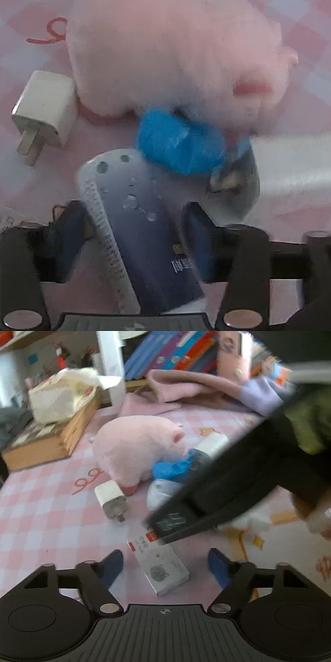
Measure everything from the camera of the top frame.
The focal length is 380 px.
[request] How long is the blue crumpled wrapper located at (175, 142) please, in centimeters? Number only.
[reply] 4
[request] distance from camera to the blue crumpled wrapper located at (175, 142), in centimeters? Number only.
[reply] 16
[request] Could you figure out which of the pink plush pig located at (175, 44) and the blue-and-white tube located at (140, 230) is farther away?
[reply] pink plush pig
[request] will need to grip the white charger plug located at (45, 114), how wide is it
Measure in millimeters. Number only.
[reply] 30
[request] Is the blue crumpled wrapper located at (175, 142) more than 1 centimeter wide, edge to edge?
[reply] Yes.
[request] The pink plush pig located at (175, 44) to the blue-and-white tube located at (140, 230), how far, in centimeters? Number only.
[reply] 8
